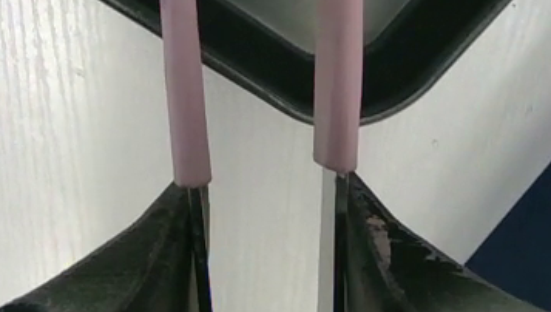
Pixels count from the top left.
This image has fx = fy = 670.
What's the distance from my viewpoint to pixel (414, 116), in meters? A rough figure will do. 0.28 meters
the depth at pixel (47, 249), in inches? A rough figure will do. 11 inches
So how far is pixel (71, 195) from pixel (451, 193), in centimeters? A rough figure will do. 16 centimeters
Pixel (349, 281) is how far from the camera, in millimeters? 105 millimeters
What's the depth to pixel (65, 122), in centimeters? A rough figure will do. 24 centimeters
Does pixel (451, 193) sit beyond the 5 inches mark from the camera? yes
